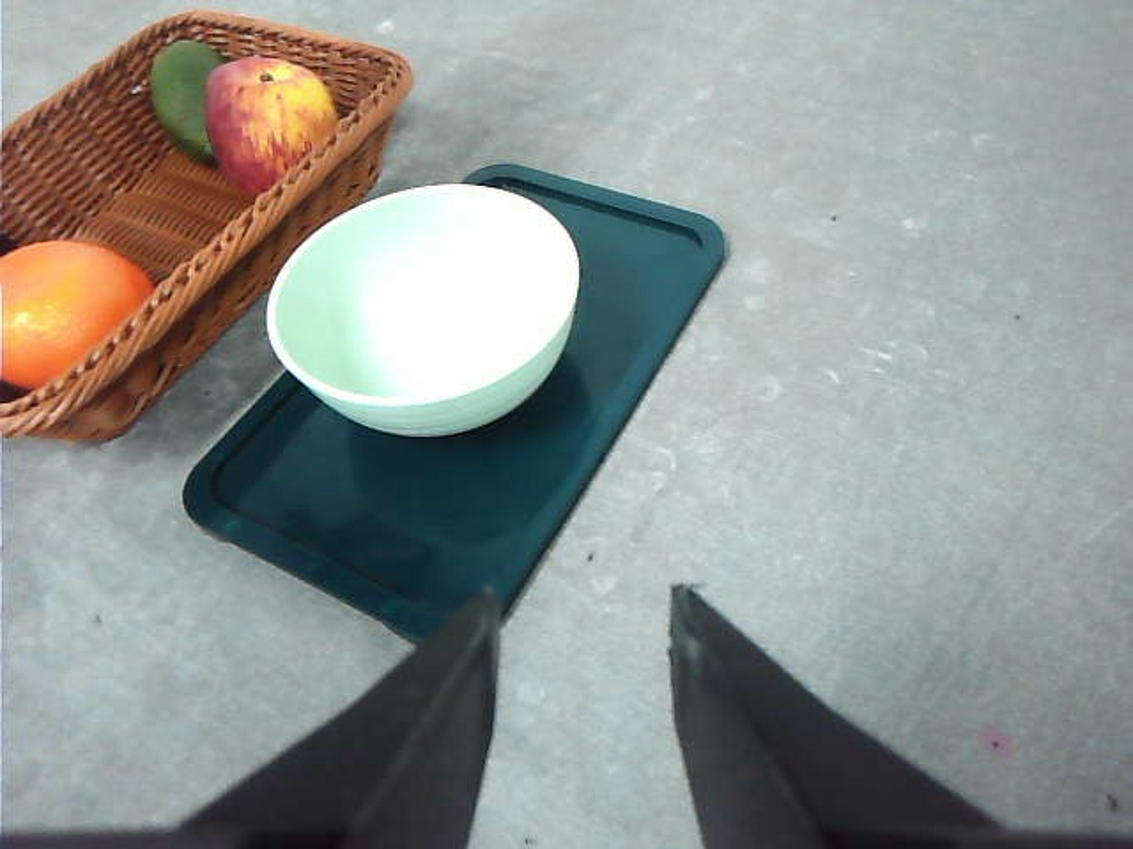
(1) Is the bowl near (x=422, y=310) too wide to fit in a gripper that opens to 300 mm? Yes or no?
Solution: no
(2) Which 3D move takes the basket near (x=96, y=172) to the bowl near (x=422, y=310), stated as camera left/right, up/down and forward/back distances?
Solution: 207 mm to the right, 92 mm down, 76 mm back
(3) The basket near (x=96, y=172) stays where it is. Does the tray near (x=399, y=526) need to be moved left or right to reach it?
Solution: left
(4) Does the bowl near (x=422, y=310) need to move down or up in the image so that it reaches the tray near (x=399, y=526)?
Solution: down
